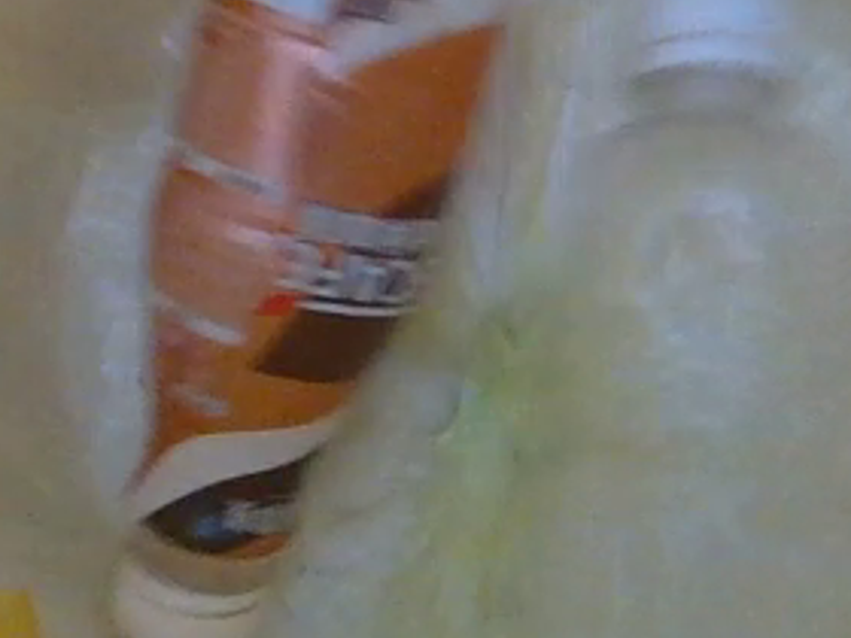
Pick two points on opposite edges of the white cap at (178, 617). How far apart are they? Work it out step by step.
Physical size ≈ 3.0 cm
Endpoints: (114, 599), (249, 637)
Size in the image = sqrt((249 - 114)^2 + (637 - 599)^2) = 140 px
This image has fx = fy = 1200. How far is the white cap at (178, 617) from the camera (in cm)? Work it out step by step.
Distance = focal length * physical size / size in the image = 1200 * 3.0 / 140 = 25.7 cm
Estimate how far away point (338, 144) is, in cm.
21.8
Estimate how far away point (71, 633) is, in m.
0.252
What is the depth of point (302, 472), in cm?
25.3
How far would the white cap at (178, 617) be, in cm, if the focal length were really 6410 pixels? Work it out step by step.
Distance = focal length * physical size / size in the image = 6410 * 3.0 / 140 = 137.4 cm
